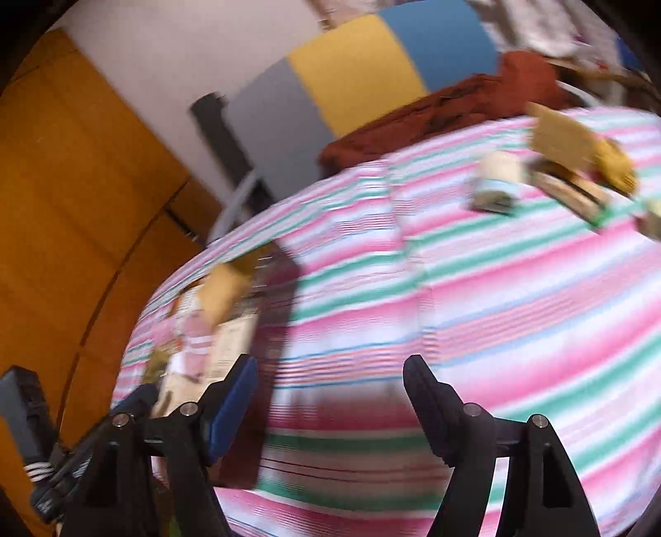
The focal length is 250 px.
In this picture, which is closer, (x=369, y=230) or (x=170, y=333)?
(x=369, y=230)

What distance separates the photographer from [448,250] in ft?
0.705

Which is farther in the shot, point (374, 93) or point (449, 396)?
point (374, 93)

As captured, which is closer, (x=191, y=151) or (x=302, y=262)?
(x=302, y=262)

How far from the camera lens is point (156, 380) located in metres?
0.329

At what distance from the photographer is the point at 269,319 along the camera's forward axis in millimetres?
234

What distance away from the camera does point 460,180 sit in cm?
26.0

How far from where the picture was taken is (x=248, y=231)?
1.660ft

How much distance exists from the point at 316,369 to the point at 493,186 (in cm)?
23.6

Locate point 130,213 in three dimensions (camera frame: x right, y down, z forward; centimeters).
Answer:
(-89.6, -34.2, 84.9)

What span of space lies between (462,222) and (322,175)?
819 mm

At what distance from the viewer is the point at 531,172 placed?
0.191 meters

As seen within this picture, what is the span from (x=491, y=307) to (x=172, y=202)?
54.77 inches

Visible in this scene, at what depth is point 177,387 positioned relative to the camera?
23.3 centimetres

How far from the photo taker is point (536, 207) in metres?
0.184

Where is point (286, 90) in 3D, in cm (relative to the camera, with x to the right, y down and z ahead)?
(-15.9, -74.2, 72.2)

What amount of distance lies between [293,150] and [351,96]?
1.031 ft
